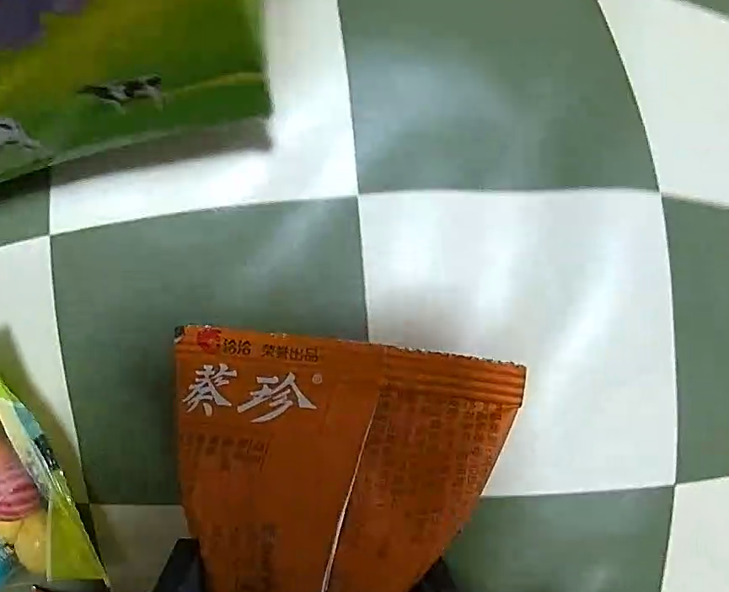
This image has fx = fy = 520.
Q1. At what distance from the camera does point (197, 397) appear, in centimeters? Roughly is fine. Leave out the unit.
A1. 9

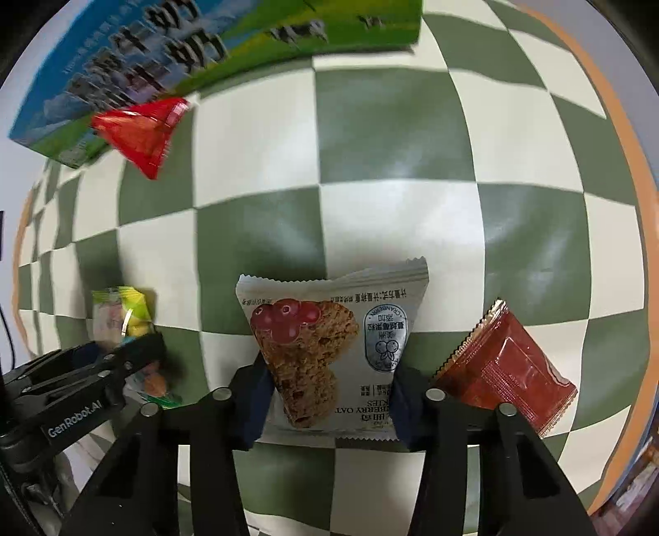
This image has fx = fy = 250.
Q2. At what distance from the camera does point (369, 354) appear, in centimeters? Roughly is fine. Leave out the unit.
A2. 10

